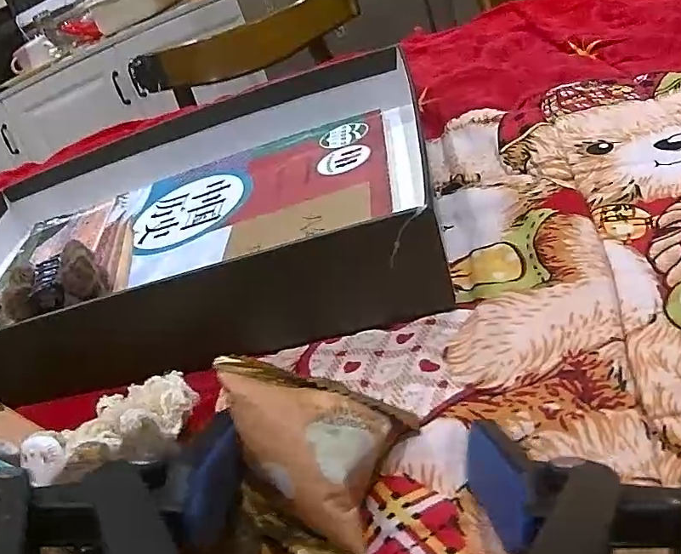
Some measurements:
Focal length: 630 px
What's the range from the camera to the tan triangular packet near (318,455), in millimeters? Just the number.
133

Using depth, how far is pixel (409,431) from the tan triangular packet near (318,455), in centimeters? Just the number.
5.3

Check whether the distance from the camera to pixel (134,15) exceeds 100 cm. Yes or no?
yes

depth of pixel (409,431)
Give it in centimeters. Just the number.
17.9

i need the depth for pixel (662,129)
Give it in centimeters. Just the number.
26.3

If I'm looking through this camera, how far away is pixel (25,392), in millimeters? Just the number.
255

